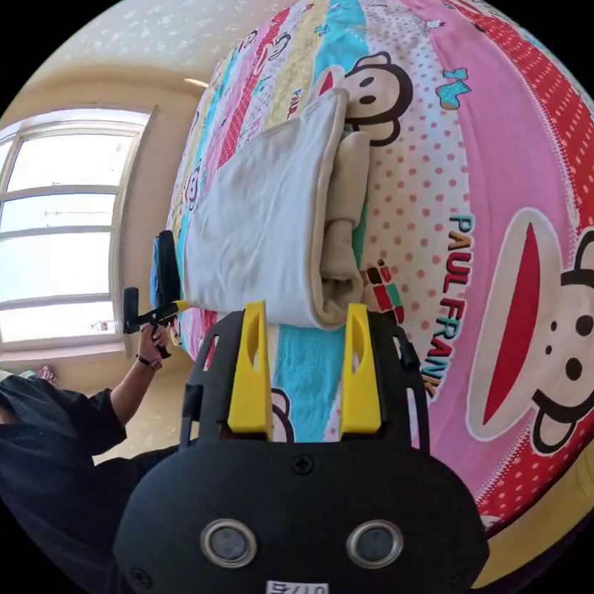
Question: Tell me the depth offset from pixel (432,206) to pixel (162,417).
(A) 7.5 centimetres
(B) 15.6 centimetres
(C) 68.4 centimetres
(D) 32.7 centimetres
Answer: (C) 68.4 centimetres

Question: Is pixel (168,369) farther from the camera than pixel (454,264)?
(A) No
(B) Yes
Answer: (B) Yes

Question: Say the depth of pixel (476,346).
(A) 20.2 centimetres
(B) 9.7 centimetres
(C) 4.7 centimetres
Answer: (B) 9.7 centimetres

Question: How much is the distance from pixel (155,279) to pixel (162,417)?
(A) 164.9 centimetres
(B) 77.3 centimetres
(C) 112.9 centimetres
Answer: (B) 77.3 centimetres

